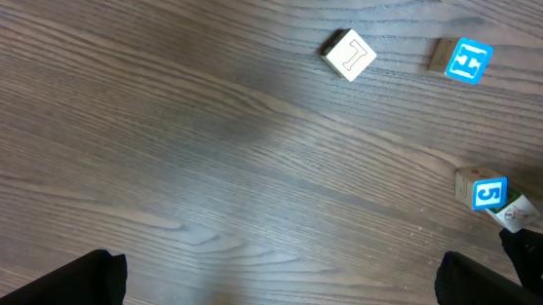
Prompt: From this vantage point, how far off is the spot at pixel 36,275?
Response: Roughly 36.4 cm.

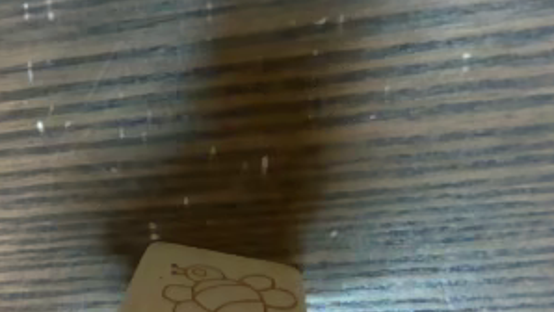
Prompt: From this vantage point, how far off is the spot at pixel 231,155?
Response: Roughly 10.8 cm.

